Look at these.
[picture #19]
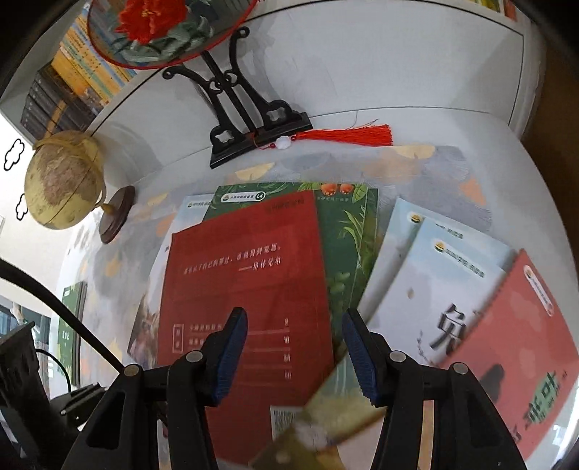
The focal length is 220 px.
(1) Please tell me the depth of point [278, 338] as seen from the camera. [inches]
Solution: around 6 in
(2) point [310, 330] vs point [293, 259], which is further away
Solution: point [293, 259]
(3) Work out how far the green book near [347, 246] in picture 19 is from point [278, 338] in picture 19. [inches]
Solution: around 3 in
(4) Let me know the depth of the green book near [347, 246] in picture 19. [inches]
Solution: around 6 in
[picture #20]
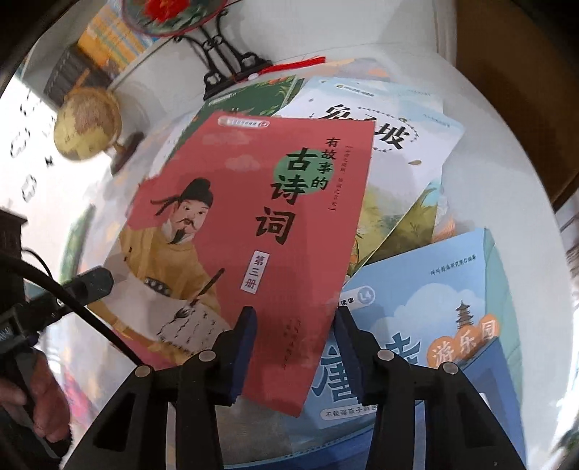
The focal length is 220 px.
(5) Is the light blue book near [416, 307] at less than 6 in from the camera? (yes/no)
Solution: yes
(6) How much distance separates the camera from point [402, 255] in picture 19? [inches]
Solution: around 6 in
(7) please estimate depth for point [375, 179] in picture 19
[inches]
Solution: around 8 in
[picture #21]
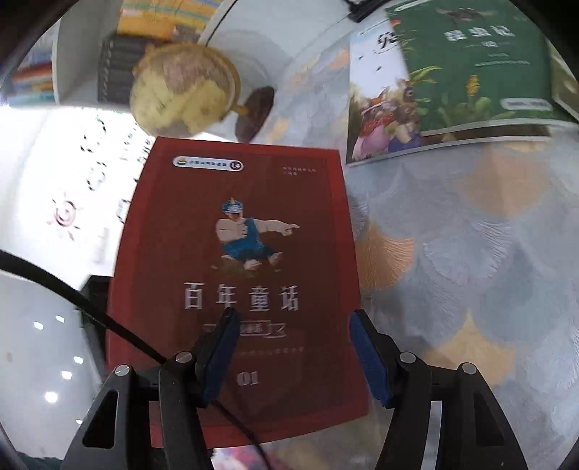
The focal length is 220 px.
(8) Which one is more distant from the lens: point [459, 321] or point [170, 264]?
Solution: point [170, 264]
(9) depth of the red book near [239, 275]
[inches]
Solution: around 5 in
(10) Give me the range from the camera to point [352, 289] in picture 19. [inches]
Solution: around 6 in
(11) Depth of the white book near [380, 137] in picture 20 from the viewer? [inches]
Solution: around 6 in
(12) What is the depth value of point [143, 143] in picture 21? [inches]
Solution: around 52 in
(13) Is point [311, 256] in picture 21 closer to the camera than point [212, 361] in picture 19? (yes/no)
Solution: no
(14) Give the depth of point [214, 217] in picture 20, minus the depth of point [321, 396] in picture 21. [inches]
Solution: 1 in
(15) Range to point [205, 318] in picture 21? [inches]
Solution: around 4 in
